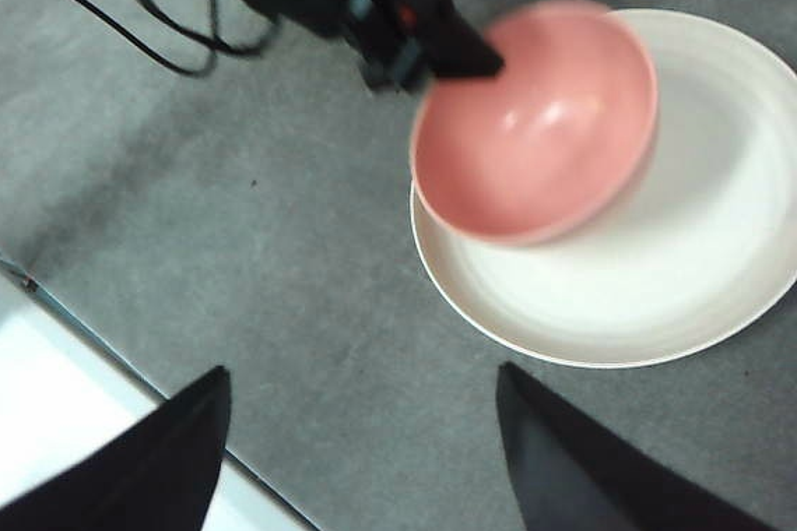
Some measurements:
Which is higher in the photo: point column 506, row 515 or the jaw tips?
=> the jaw tips
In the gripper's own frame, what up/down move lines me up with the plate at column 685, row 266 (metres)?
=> 0.056 metres down
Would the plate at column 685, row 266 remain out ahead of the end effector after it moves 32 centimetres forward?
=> nope
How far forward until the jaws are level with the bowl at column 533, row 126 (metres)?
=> 0.233 metres
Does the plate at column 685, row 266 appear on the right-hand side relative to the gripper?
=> yep
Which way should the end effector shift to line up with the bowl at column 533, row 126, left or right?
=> right
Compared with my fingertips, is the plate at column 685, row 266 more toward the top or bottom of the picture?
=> top
